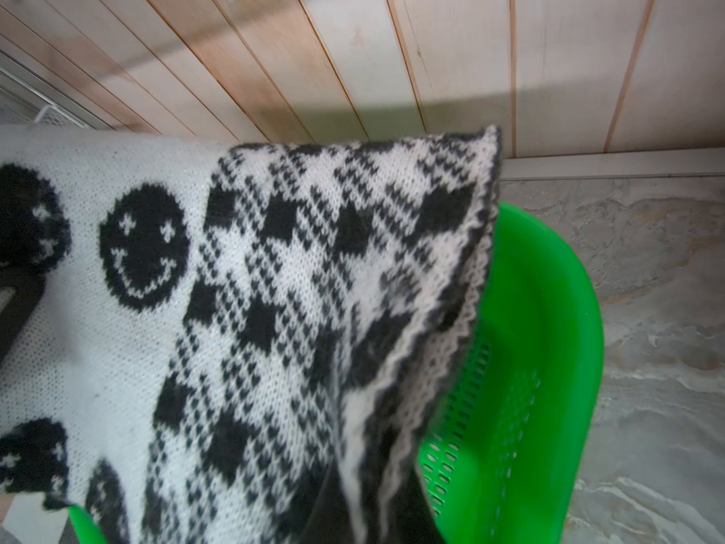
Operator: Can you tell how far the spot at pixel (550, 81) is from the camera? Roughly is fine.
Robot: Approximately 9 inches.
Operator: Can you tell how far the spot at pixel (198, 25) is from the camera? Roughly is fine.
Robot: Approximately 11 inches.
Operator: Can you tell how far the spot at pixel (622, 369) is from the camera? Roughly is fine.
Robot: Approximately 7 inches.
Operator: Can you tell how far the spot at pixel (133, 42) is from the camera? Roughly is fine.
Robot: Approximately 13 inches.
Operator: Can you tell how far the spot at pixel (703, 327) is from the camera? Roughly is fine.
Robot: Approximately 7 inches.
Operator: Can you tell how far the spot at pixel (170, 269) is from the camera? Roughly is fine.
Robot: Approximately 7 inches.
